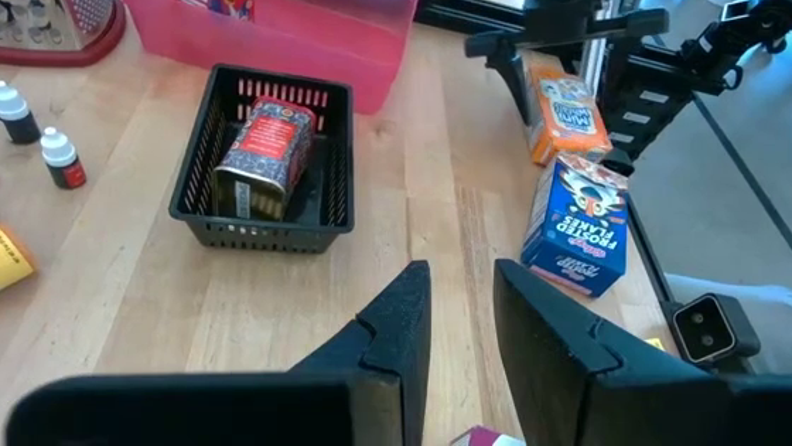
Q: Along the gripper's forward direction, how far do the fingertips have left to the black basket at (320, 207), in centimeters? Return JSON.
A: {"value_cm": 24.2}
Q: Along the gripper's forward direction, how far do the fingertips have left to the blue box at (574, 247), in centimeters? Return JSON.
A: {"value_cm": 22.8}
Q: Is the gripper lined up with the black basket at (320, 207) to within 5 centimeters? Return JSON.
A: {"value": false}
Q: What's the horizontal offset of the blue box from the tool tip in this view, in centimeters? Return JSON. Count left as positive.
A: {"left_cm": -11.3}
